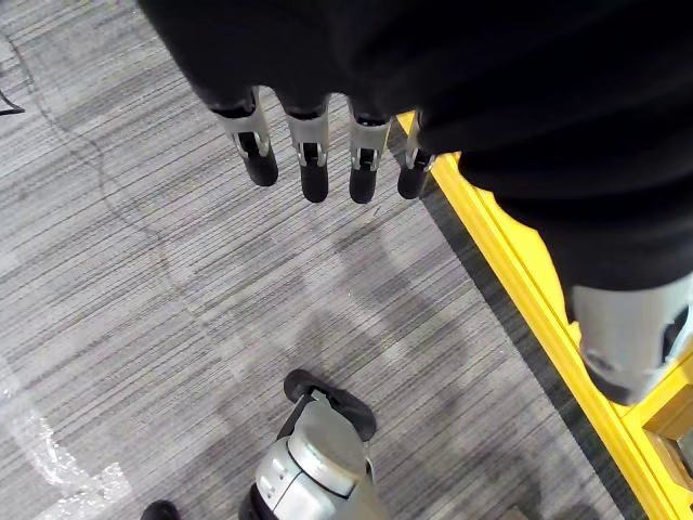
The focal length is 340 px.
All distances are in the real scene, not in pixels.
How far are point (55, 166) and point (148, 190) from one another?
0.500 ft

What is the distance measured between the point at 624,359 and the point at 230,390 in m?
0.579

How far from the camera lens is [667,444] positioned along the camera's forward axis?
40.5 centimetres

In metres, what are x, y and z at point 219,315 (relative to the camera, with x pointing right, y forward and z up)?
(-0.227, 0.571, -0.061)

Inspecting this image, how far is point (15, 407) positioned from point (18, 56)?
0.583m

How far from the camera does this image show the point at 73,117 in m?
0.569

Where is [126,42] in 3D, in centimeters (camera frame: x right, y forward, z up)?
(-39.6, 58.8, 41.1)

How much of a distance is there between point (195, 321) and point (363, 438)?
0.341m

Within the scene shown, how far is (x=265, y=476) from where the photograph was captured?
270 mm

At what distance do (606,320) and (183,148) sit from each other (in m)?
0.663

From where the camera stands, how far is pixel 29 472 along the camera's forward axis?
52.2 cm

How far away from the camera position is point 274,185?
0.599m

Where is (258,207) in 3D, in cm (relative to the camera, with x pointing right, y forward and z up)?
(-16.9, 59.3, 12.6)

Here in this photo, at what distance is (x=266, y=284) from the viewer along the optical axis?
0.583 metres

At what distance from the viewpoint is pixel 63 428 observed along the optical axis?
533 millimetres

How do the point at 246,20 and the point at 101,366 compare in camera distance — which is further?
the point at 101,366

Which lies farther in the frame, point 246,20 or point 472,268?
point 472,268

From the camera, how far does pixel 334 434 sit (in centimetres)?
31.5

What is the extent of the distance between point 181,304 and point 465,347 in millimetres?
494

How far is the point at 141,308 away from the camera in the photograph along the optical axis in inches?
22.04

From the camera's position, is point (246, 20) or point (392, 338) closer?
point (246, 20)
